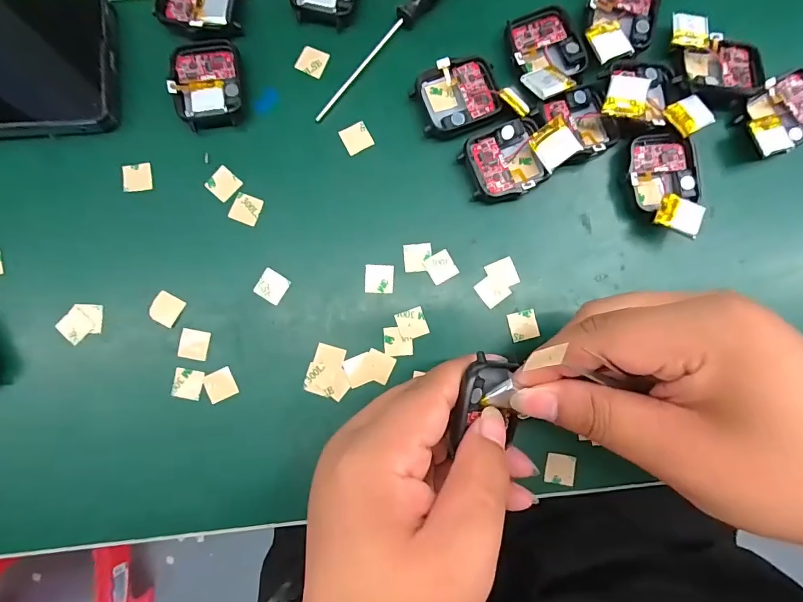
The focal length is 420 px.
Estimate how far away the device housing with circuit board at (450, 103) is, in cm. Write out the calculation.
Edge pixels: (410, 97), (489, 66)
True size ≈ 4.7 cm
Apparent size = √((489 − 410)² + (97 − 66)²) = 85 px
Distance from the camera = focal length × true size / apparent size = 420 × 4.7 / 85 = 23.2 cm
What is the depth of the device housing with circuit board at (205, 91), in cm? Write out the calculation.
Edge pixels: (205, 41), (205, 128)
True size ≈ 4.8 cm
Apparent size = 128 − 41 = 87 px
Distance from the camera = focal length × true size / apparent size = 420 × 4.8 / 87 = 23.2 cm
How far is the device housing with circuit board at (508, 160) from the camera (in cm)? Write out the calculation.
Edge pixels: (458, 159), (538, 127)
True size ≈ 4.6 cm
Apparent size = √((538 − 458)² + (159 − 127)²) = 86 px
Distance from the camera = focal length × true size / apparent size = 420 × 4.6 / 86 = 22.5 cm
